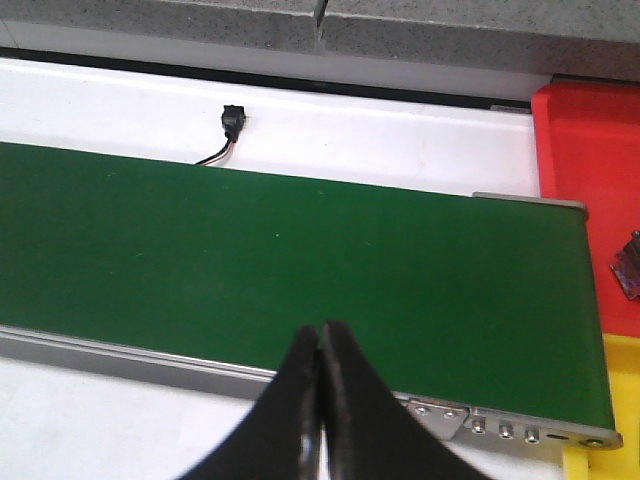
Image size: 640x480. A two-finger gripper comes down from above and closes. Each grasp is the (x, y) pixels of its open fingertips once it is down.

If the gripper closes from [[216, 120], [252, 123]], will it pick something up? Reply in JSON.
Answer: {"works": true}

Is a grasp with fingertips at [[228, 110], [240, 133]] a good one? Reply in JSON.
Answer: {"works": false, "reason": "slips"}

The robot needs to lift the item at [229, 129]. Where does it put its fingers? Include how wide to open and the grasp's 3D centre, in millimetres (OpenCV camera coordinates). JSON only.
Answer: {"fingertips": [[213, 117], [253, 131]], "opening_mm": 48, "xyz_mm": [-85, -106, 501]}

